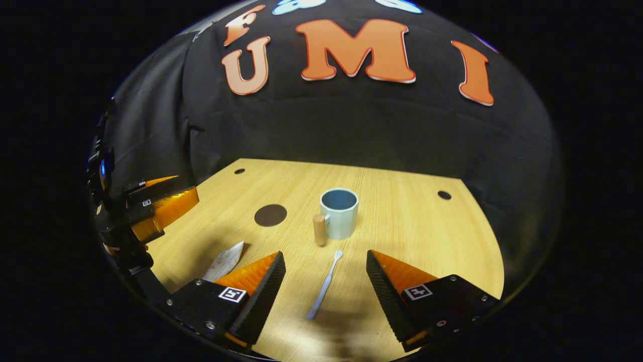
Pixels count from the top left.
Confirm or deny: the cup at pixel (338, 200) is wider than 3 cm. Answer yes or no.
Yes.
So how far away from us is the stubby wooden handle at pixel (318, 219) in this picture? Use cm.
27.6 cm.
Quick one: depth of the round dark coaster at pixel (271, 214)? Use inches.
16.1 in.
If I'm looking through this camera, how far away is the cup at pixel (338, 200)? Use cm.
35.2 cm.
